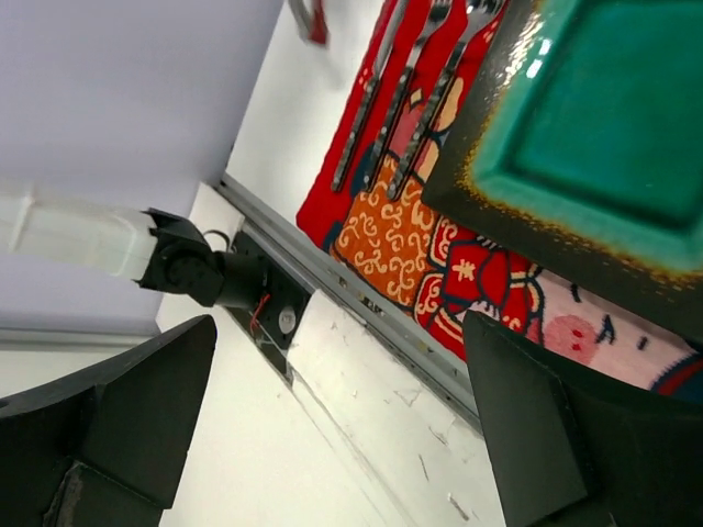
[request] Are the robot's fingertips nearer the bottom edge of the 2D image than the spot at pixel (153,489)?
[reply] No.
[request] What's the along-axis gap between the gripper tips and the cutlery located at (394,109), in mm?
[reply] Approximately 269 mm.
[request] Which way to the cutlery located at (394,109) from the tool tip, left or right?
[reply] Easy: right.
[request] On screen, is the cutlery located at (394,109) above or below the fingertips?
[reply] In the photo, the cutlery located at (394,109) is above the fingertips.
